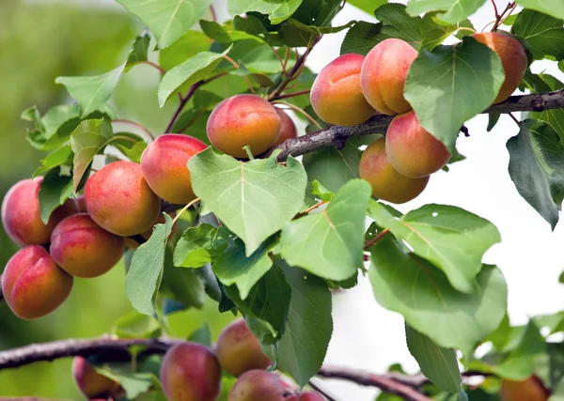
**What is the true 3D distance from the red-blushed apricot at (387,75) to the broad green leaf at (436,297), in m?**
0.154 meters

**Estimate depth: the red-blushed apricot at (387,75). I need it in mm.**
680 millimeters

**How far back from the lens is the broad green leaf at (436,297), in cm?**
62.1 centimeters

